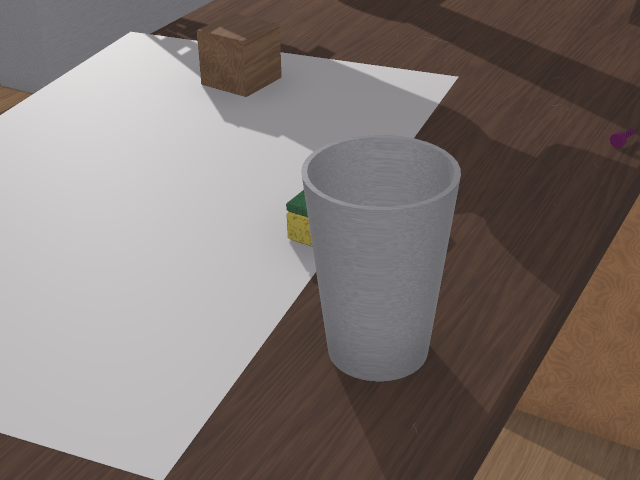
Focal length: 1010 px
Would you say the bolt @ 620,138 is behind the cup @ 379,248, depth-wise, from the camera's view? Answer yes or no.
Yes

Tell me the distance from the viewpoint to the surface at 91,83. Measure in centimetres. No need to be exact. Digits only.
90

Assess if the surface at 433,148 is at a larger distance from the camera than the cube @ 239,54. Answer yes or no.
No

